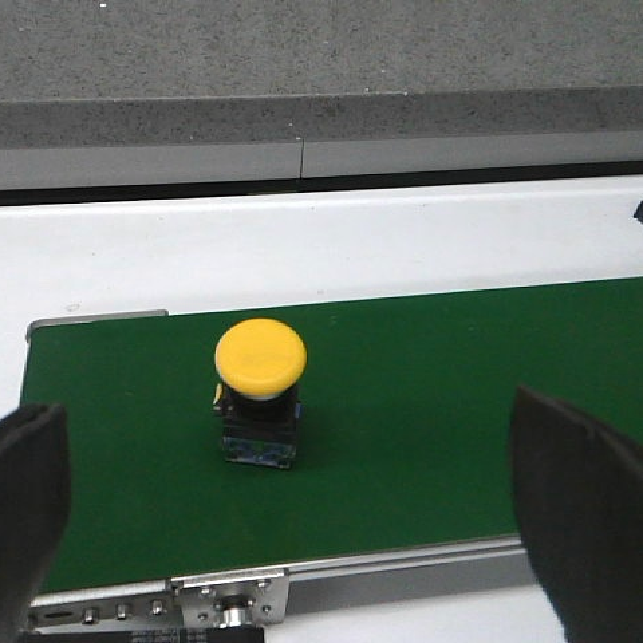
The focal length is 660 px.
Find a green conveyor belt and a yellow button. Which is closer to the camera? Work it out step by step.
Green conveyor belt: at (411, 378), depth: about 35.4 cm
Yellow button: at (260, 355), depth: about 26.9 cm
Comparison: 26.9 < 35.4
Answer: yellow button
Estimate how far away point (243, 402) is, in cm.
27.8
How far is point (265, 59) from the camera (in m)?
0.524
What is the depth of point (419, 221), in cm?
54.3
